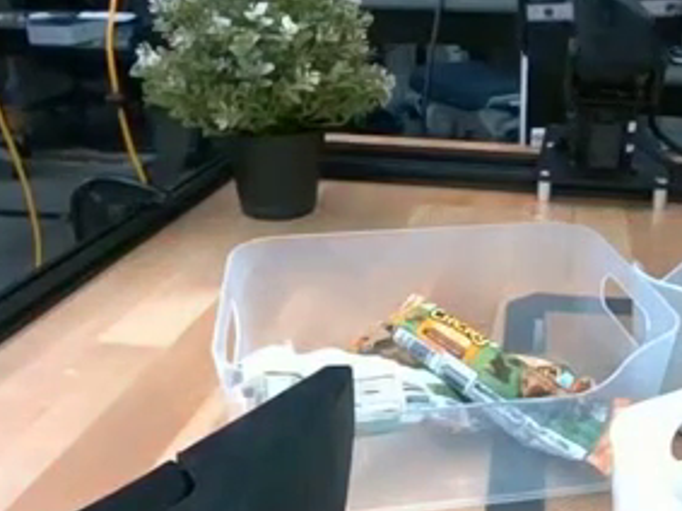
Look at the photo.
Is pixel (x=562, y=454) farther from the camera than pixel (x=538, y=126), or is it the other way around?
[A] pixel (x=562, y=454) [B] pixel (x=538, y=126)
Answer: B
I'd like the distance from the camera to pixel (x=304, y=415).
[A] 8.6 cm [B] 17.0 cm [C] 6.1 cm [D] 12.1 cm
Answer: A
How far into the scene is pixel (x=27, y=329), counting from the camera?
[A] 80.9 cm [B] 52.3 cm
Answer: B
Report the depth value at pixel (x=87, y=345).
[A] 32.2 cm [B] 49.9 cm
Answer: B
How far would I have to move to get from pixel (x=538, y=126) to pixel (x=87, y=345) in a straight line?
[A] 61.6 cm [B] 19.9 cm [C] 29.0 cm [D] 42.3 cm
Answer: A
What distance is pixel (x=649, y=167) from the camera at?
[A] 72.0 cm [B] 134.1 cm
Answer: A
Pixel (x=68, y=360) — depth?
[A] 48.4 cm [B] 26.5 cm
Answer: A
